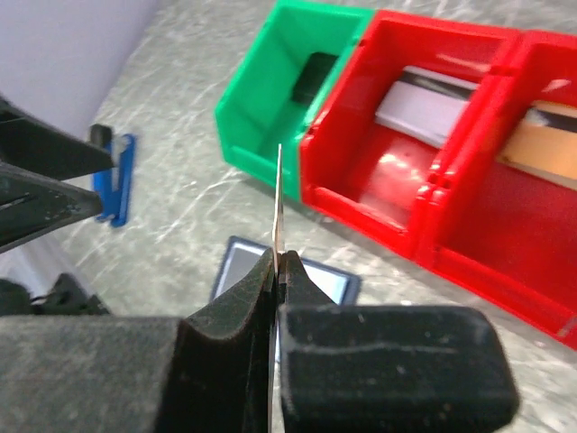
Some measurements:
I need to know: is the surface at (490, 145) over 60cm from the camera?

No

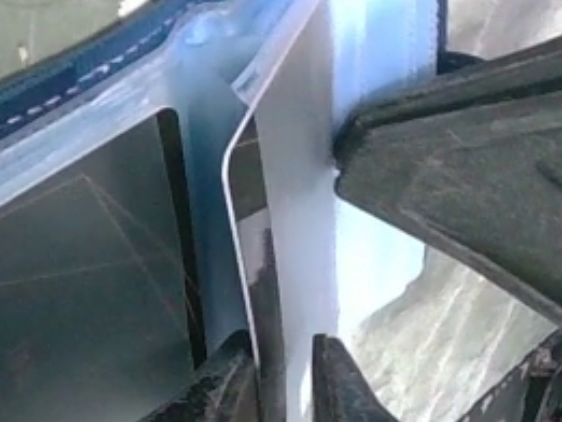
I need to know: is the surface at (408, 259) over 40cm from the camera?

No

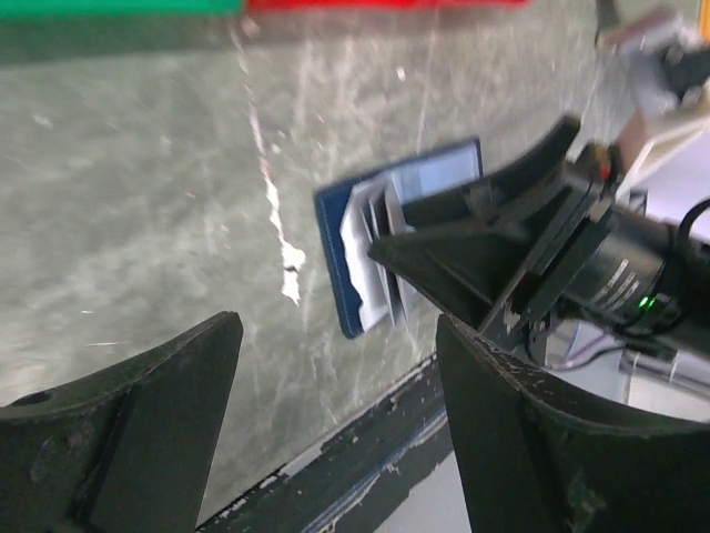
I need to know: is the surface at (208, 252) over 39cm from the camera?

No

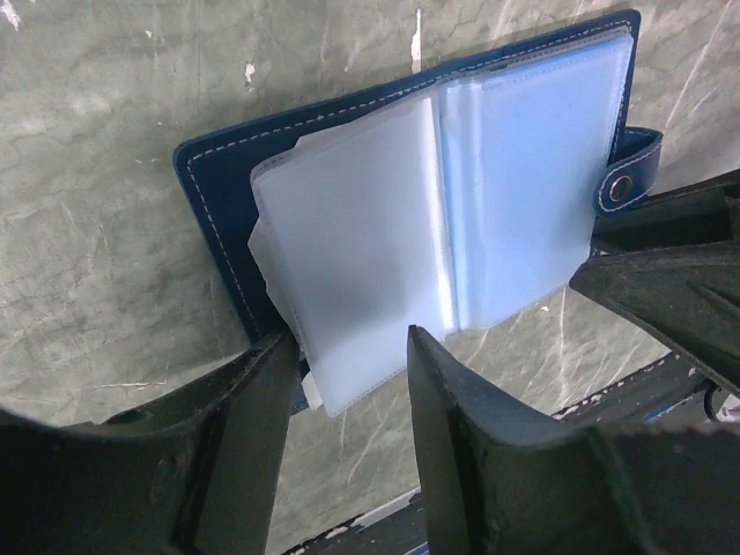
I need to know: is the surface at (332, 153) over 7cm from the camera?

Yes

